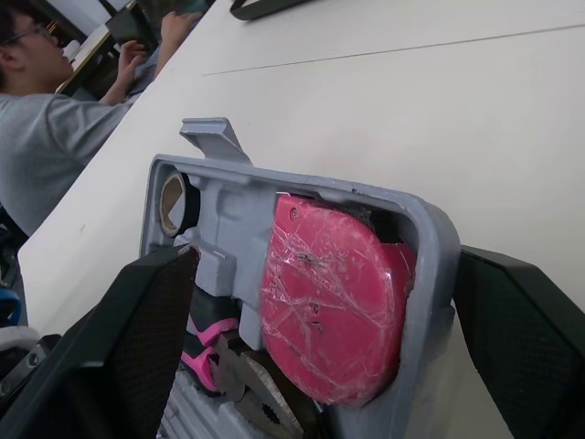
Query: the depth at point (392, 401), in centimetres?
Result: 9.1 cm
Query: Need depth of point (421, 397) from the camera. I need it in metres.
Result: 0.088 m
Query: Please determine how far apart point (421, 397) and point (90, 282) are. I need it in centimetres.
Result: 39.2 cm
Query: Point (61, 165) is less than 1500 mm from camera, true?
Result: yep
